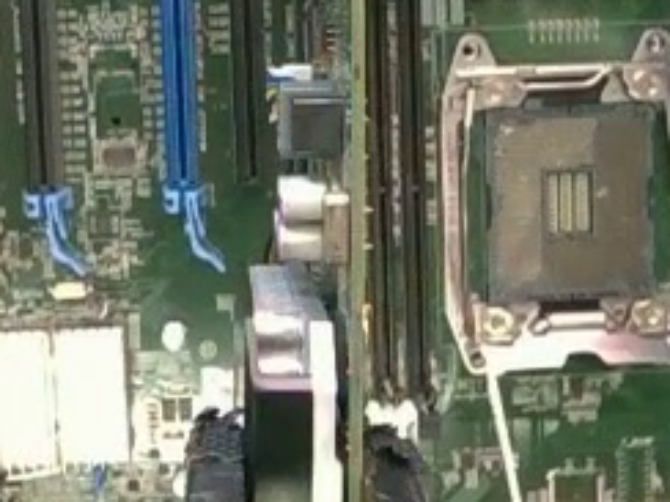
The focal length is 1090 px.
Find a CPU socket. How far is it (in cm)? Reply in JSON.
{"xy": [564, 157], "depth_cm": 32.6}
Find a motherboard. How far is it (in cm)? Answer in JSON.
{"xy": [81, 75], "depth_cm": 32.3}
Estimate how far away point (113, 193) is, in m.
0.326
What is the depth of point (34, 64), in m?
0.321
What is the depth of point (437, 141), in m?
0.326
